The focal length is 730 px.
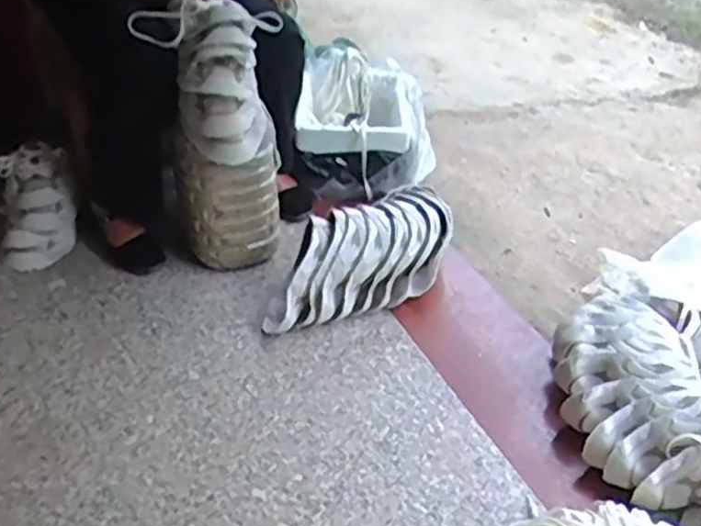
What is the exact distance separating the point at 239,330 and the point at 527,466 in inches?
21.54

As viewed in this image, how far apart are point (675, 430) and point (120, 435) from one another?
79.6 centimetres

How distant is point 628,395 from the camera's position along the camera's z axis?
102.7cm

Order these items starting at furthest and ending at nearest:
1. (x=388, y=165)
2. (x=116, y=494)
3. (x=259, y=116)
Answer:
(x=388, y=165) → (x=259, y=116) → (x=116, y=494)

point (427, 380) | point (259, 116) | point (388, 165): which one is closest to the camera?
point (427, 380)

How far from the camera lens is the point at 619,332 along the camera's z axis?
114.7cm

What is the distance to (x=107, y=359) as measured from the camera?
1244 millimetres

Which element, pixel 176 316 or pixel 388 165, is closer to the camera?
pixel 176 316

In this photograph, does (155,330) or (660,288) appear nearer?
(155,330)

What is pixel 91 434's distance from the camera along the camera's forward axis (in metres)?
1.114

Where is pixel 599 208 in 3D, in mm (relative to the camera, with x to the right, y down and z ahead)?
(628, -137, 1835)

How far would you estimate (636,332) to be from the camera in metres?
1.135

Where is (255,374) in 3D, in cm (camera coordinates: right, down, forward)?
(-15.7, 18.6, 121.4)

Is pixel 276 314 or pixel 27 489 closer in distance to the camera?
pixel 27 489

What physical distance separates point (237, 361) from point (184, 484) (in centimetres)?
25.2

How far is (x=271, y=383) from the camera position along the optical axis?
1197 mm

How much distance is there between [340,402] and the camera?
1159mm

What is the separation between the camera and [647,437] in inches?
38.72

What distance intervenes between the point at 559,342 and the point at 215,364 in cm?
57.3

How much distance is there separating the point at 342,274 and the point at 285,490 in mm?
399

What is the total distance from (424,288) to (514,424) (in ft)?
1.077

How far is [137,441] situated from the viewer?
1.104m

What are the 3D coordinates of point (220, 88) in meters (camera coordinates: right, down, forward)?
(-0.222, -0.300, 1.258)
